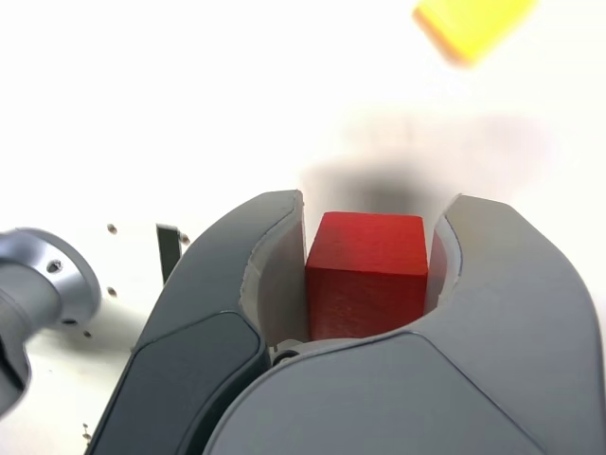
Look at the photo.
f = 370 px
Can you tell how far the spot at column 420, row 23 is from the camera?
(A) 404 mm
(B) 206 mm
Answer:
B
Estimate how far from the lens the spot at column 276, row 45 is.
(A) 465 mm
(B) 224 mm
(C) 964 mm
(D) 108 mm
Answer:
B
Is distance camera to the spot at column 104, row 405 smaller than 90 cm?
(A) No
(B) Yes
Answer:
B
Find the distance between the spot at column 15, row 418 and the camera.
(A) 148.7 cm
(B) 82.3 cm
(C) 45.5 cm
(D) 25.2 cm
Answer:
C
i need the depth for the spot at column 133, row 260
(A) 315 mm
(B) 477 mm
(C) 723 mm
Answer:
A
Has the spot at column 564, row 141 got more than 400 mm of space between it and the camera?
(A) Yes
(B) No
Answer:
B
